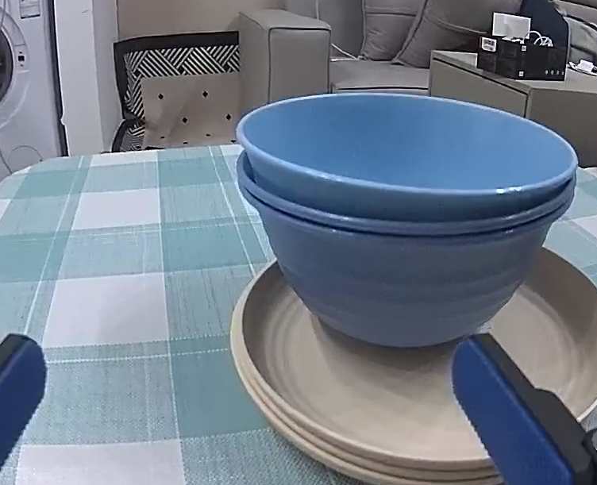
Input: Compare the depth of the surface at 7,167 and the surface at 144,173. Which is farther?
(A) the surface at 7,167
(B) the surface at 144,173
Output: (A)
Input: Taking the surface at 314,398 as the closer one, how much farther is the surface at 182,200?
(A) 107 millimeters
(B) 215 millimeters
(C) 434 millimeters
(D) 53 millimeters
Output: (B)
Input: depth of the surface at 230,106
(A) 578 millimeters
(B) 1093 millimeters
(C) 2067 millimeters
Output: (C)
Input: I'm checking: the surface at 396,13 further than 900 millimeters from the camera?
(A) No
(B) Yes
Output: (B)
